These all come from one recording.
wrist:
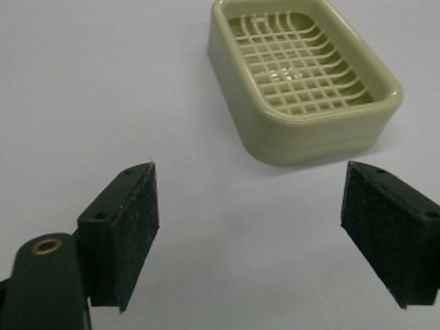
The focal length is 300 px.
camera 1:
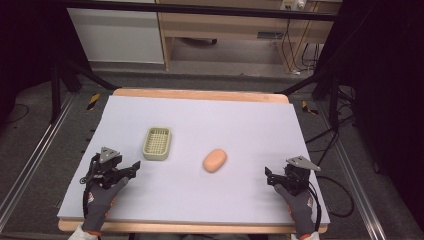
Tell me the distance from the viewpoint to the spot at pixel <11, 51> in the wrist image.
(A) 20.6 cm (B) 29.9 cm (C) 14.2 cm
A
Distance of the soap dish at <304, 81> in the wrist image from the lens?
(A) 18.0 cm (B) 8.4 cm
A
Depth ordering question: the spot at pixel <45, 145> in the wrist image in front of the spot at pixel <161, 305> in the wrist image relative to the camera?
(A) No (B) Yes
A
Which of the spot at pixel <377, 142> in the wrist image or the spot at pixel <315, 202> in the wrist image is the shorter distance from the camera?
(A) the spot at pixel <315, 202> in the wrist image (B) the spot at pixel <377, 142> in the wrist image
A
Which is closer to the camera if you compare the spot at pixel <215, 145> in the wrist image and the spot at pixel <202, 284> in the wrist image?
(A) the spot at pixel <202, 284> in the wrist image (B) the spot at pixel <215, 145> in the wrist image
A
